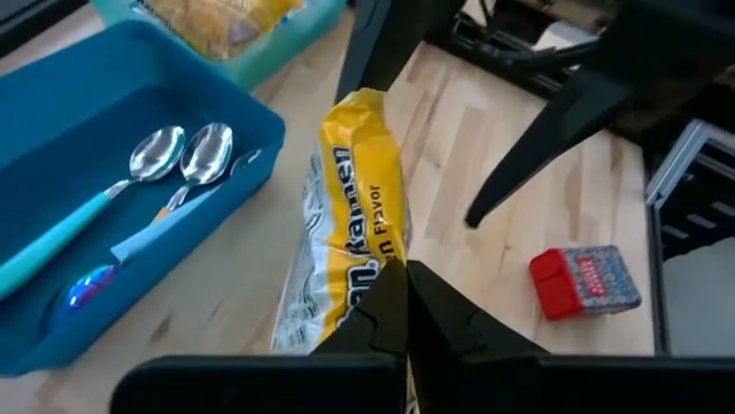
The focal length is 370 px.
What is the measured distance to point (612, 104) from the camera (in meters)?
0.104

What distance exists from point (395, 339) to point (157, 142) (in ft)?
1.134

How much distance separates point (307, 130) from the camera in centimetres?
40.9

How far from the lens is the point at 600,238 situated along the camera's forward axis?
44.4 centimetres

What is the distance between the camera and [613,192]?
19.25 inches

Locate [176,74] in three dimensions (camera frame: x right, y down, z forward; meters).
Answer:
(-0.191, -0.134, 0.363)

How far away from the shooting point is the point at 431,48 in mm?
535

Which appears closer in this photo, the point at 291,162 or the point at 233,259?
the point at 233,259

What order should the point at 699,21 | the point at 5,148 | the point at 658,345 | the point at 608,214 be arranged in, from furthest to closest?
the point at 608,214 > the point at 658,345 > the point at 5,148 > the point at 699,21

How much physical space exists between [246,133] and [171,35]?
123 millimetres

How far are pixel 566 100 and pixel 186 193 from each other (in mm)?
317

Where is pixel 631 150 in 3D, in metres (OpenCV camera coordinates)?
(0.384, -0.089, 0.543)

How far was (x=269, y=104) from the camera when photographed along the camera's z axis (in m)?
0.413

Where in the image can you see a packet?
(358,213)

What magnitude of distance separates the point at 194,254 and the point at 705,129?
626 mm

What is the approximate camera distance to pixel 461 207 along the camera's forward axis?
41.3cm

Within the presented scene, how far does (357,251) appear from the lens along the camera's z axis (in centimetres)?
10.8
